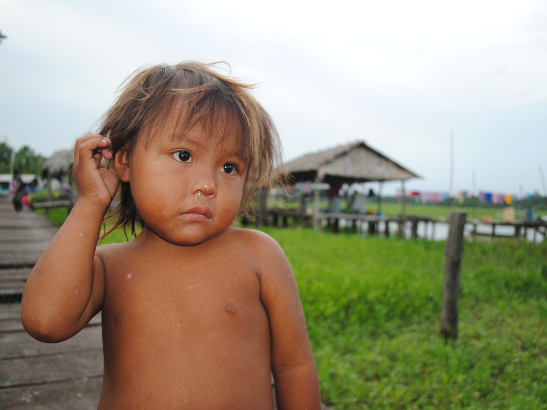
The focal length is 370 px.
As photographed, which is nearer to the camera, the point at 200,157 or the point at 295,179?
the point at 200,157

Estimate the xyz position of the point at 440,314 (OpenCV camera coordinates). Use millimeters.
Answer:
(1991, 1309, 4533)

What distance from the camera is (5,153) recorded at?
211ft

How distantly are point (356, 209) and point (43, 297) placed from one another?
638 inches

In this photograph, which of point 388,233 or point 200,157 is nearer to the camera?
point 200,157

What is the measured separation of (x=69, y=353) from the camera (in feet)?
6.55

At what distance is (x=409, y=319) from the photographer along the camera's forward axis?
4.29m

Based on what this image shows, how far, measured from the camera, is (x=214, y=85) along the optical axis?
40.3 inches

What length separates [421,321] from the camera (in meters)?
4.28

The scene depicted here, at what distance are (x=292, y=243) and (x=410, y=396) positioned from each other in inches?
261

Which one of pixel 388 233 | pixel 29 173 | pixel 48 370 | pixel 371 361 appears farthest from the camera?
pixel 29 173

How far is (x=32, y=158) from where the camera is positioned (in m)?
64.6

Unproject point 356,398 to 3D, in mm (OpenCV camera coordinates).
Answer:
(566, 1323, 2579)

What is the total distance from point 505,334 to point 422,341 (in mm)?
944

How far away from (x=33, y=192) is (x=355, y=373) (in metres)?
59.8

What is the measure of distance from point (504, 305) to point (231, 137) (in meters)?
5.20

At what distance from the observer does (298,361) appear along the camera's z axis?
3.47ft

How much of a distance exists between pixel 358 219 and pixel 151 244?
14148mm

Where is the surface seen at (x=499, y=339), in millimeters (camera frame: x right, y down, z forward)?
(2216, 1326, 3744)

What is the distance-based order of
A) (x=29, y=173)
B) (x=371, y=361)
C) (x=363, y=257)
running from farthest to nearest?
(x=29, y=173) > (x=363, y=257) > (x=371, y=361)

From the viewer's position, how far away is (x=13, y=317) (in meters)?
2.59

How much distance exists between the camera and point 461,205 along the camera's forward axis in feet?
56.2

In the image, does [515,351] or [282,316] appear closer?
[282,316]
